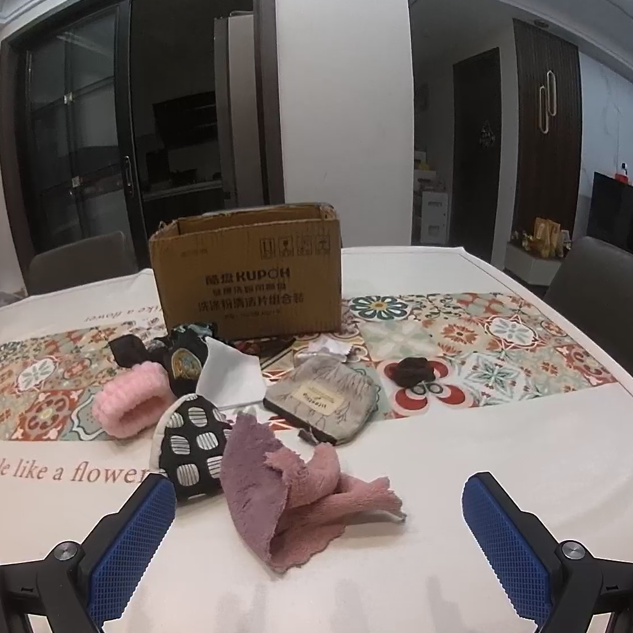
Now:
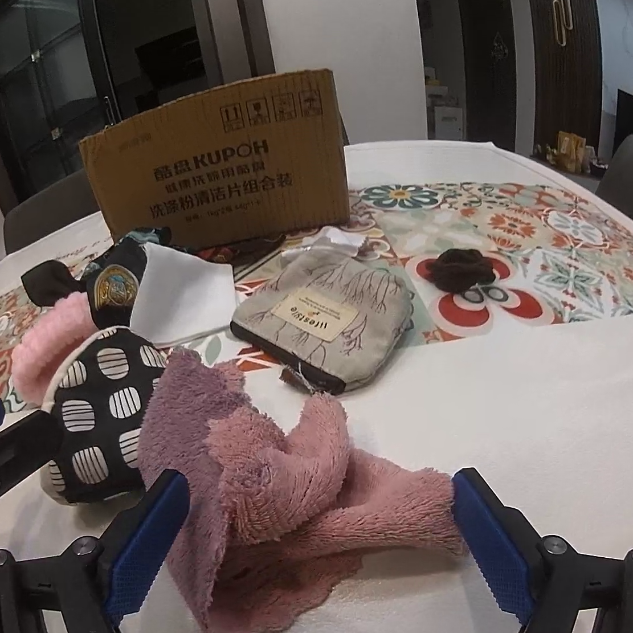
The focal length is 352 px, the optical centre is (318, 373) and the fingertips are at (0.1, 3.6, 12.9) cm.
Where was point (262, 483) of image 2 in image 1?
[302, 476]
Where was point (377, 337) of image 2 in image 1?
[355, 414]
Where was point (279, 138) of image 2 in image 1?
[298, 267]
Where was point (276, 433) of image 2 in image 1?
[301, 461]
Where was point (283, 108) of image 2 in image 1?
[303, 246]
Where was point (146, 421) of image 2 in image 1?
[226, 451]
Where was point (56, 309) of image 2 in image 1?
[134, 370]
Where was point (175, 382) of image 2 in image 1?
[244, 431]
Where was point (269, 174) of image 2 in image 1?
[288, 292]
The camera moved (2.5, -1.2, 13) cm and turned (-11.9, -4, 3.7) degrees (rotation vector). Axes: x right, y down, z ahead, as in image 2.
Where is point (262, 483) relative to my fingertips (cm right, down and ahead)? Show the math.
Same point in image 1: (302, 476)
Lens distortion: small
Corrected for the turn = (302, 476) rotated by (11.9, 4, -3.7) degrees = (331, 400)
Disparity in y = 400 - 483 = -83 px
Pixels from centre = 400 - 373 = 27 px
Depth = (focal length * move down - pixels from centre * move ahead) / disparity = (352 * (-1.2) - 27 * 13) / (-83) = (-422.4 - 351) / (-83) = -773.4 / (-83) = 9.3 cm
Right of the camera ~ -1.6 cm
Down from the camera ~ 3.1 cm
Offset = (right, down, depth) - fingertips = (-1.6, 3.1, 9.3) - (0.1, 3.6, 12.9) = (-1.7, -0.5, -3.6) cm
Between the fingers? maybe
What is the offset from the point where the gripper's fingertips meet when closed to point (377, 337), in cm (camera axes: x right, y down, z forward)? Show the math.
Same point in image 1: (355, 414)
Lens distortion: small
Corrected for the turn = (355, 414) rotated by (11.9, 4, -3.7) degrees = (380, 337)
Disparity in x = 380 - 377 = 3 px, too small to triangulate
Estimated depth ~ 18.3 cm
Right of the camera = (x - centre x) * depth / focal length = (377 - 318) * 18.3 / 352 = 3.1 cm
Down from the camera = (y - centre y) * depth / focal length = (337 - 373) * 18.3 / 352 = -1.9 cm
Offset = (right, down, depth) - fingertips = (3.1, -1.9, 18.3) - (0.1, 3.6, 12.9) = (3.0, -5.5, 5.4) cm
Between the fingers? no
